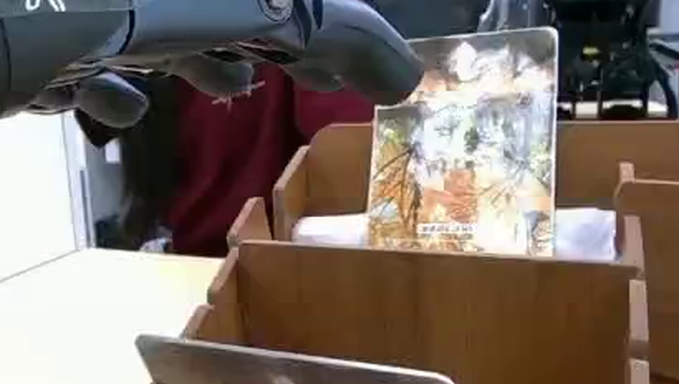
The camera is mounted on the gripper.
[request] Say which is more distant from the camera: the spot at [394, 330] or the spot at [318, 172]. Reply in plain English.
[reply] In terms of distance to the camera, between the spot at [394, 330] and the spot at [318, 172] the larger belongs to the spot at [318, 172].
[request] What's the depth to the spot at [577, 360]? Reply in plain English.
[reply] From the lens, the spot at [577, 360] is about 0.167 meters away.
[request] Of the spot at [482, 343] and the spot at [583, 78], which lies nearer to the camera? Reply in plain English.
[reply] Looking at the spot at [482, 343] and the spot at [583, 78], the camera sits closer to the spot at [482, 343].
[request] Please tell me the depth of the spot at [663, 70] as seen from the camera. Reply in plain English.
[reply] By my estimate, the spot at [663, 70] is 1.890 meters from the camera.
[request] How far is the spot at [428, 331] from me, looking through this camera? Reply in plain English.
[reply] The camera is separated from the spot at [428, 331] by 0.175 meters.
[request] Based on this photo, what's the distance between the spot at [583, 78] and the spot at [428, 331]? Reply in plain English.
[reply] The segment joining the spot at [583, 78] and the spot at [428, 331] has a length of 1.897 meters.
